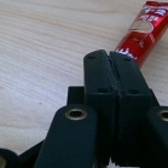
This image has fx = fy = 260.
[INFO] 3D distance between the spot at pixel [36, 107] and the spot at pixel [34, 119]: 0.8 cm.
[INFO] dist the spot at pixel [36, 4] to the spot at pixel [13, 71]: 6.7 cm.
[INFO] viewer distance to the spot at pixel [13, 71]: 17.6 cm.
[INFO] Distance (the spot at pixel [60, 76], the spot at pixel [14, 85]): 3.0 cm.
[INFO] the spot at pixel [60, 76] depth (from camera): 17.5 cm.
